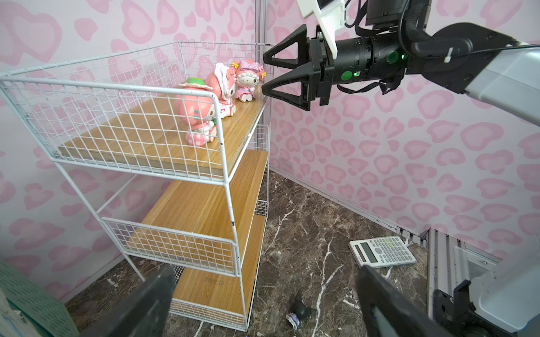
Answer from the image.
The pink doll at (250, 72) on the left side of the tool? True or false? true
